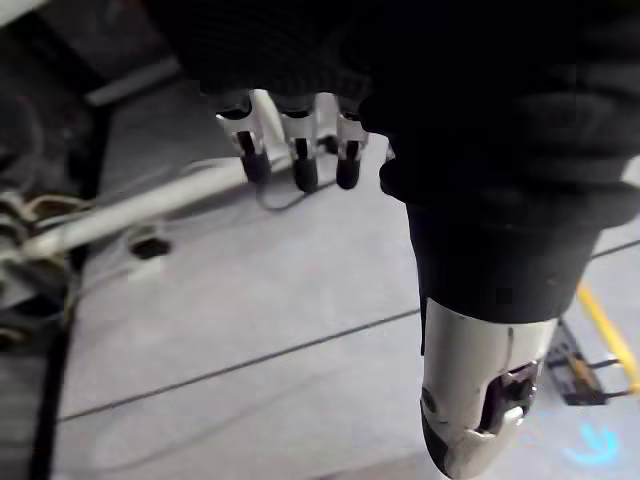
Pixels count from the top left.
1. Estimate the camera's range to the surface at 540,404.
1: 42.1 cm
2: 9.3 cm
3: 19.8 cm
1: 42.1 cm
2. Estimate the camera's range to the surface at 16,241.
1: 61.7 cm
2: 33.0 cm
1: 61.7 cm
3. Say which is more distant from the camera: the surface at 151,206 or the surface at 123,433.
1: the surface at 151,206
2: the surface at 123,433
1: the surface at 151,206
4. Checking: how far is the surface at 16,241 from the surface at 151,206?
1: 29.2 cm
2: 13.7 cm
1: 29.2 cm
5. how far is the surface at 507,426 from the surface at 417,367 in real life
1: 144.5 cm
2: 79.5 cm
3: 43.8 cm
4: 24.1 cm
3: 43.8 cm
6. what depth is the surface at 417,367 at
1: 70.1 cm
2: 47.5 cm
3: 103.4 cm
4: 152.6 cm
2: 47.5 cm
